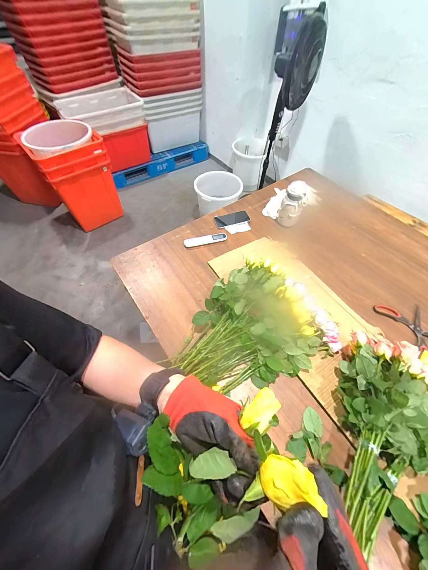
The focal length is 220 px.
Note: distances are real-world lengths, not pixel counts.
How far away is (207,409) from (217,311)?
1.446 feet

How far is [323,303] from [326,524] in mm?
680

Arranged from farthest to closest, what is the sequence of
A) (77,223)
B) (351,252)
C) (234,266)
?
(77,223), (351,252), (234,266)

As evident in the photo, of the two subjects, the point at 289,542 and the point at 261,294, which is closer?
the point at 289,542

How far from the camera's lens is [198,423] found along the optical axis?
24.2cm

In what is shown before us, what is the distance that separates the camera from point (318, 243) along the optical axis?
3.090 ft

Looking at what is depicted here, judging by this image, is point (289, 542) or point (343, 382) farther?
point (343, 382)

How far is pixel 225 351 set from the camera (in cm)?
62.1

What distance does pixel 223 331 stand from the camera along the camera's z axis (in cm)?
64.2

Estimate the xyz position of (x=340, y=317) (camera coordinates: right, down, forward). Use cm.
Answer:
(42.4, 10.9, 73.9)

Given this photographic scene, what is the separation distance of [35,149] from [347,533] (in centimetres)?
224.5

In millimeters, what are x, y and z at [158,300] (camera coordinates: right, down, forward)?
(-191, 54, 765)

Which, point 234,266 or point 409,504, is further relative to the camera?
point 234,266

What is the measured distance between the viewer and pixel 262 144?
8.003 feet

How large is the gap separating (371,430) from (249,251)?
0.635 metres

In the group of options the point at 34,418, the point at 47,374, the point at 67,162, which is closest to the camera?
the point at 34,418

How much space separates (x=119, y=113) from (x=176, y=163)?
0.634 m

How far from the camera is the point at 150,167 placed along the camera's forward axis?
226.0 centimetres

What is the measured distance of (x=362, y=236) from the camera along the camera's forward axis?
39.84 inches

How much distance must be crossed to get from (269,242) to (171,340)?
0.571m

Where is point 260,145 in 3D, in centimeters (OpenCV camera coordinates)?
(51.2, -152.9, 242.0)

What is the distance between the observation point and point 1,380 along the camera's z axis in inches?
7.71

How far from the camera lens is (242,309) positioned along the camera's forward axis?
656 mm
